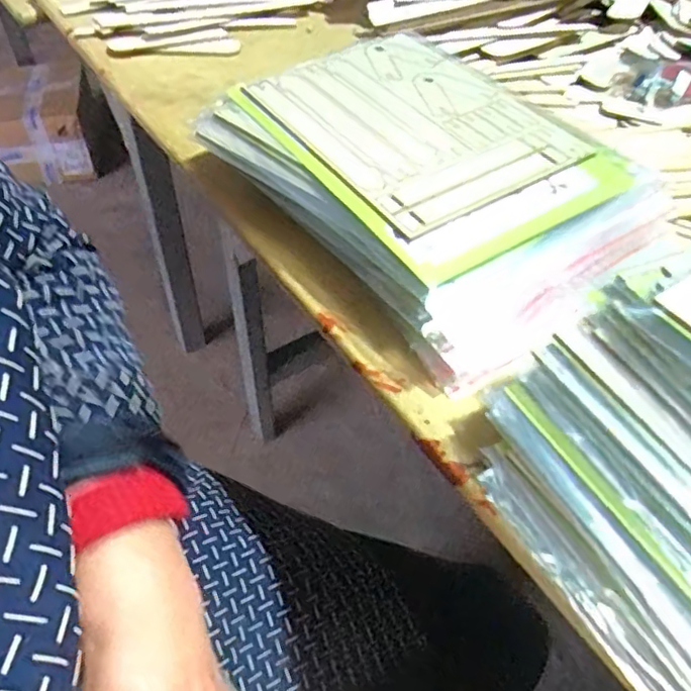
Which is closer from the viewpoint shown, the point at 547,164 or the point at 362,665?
the point at 547,164

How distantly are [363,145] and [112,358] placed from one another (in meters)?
0.181

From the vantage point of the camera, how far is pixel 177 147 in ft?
1.389

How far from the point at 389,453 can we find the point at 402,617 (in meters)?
0.654

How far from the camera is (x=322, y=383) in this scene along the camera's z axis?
1084mm

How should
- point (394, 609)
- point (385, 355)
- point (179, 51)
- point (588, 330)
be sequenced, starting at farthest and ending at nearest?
point (179, 51) → point (394, 609) → point (385, 355) → point (588, 330)

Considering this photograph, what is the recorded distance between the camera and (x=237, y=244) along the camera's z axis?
783 millimetres

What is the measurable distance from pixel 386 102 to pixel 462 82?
5.2 cm

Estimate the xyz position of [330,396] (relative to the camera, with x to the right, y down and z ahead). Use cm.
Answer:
(-2.6, 9.2, 108.9)

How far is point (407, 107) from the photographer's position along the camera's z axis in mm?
364

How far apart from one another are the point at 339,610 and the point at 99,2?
0.573m

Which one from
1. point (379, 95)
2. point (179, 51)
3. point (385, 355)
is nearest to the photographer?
point (385, 355)

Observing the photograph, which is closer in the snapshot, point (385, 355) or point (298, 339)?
point (385, 355)

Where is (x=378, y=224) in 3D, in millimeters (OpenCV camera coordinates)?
(17, -61, 303)

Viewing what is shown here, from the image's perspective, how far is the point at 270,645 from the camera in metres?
0.380

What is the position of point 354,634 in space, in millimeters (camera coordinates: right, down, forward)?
(6, 192, 399)

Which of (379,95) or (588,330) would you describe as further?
(379,95)

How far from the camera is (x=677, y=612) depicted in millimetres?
205

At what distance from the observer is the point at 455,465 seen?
0.879 ft

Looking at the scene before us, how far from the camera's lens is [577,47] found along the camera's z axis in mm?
534

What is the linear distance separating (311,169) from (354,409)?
77.0 centimetres

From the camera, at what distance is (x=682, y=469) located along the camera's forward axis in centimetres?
21.3

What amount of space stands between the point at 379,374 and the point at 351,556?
0.632 feet
